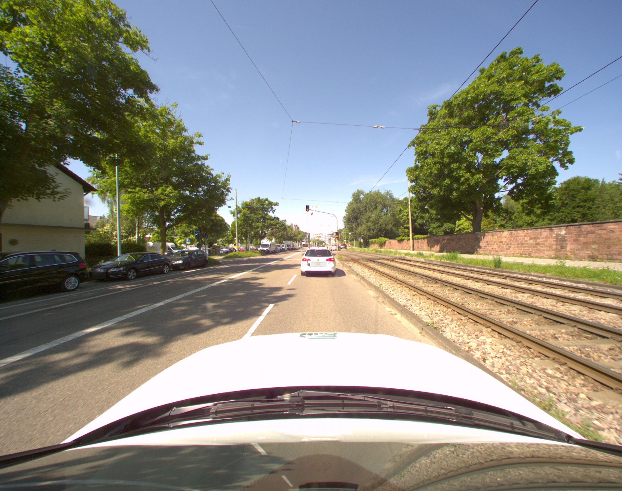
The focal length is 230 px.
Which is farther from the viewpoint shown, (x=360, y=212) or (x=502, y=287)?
(x=360, y=212)

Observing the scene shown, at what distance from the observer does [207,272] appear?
47.1 feet

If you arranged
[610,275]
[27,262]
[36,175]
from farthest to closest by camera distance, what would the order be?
[36,175] → [27,262] → [610,275]

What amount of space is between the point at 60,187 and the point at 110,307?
9931mm

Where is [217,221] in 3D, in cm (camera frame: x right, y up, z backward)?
(-1748, 404, -4144)

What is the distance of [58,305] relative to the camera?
6.68 meters

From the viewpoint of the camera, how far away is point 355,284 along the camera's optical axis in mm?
9013

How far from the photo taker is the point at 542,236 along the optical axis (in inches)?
592

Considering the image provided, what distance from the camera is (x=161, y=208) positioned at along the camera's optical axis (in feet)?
63.5

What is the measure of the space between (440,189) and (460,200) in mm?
1957

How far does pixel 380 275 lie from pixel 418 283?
2.42 m

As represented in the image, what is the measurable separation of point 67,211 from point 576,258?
113ft

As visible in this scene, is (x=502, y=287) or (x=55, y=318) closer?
(x=55, y=318)

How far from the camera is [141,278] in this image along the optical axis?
13078 millimetres

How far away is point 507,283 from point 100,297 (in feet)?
44.1

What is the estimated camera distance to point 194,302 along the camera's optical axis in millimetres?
6262

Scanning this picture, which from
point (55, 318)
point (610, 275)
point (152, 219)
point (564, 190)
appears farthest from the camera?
point (564, 190)

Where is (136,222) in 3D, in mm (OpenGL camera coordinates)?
(-19191, 2305, -25034)

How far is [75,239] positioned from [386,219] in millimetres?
64812

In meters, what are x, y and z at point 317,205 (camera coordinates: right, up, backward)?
(0.26, 4.92, -29.61)

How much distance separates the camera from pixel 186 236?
1524 inches

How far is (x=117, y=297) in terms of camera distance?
7.50 metres

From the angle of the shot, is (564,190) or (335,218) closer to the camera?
(335,218)
